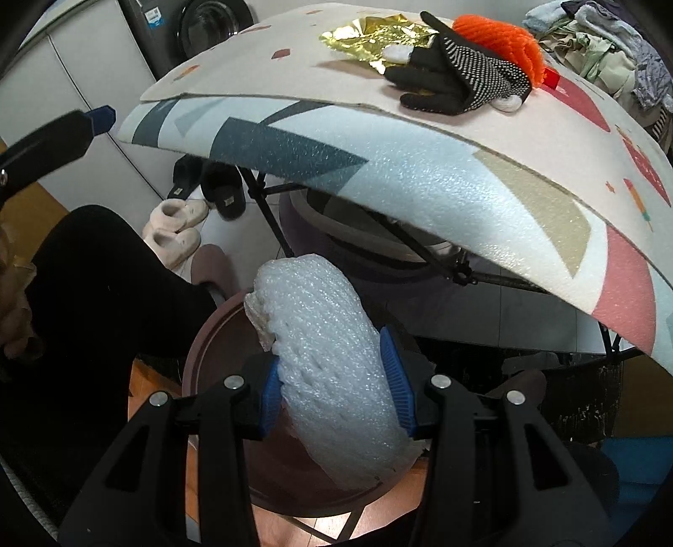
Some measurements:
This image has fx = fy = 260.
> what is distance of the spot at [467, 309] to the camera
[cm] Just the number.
56.6
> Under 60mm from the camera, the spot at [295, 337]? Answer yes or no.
No.
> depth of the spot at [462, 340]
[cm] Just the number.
54.1
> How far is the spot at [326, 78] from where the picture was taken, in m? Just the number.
0.166
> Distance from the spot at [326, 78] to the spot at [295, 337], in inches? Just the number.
7.6
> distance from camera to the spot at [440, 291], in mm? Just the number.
591
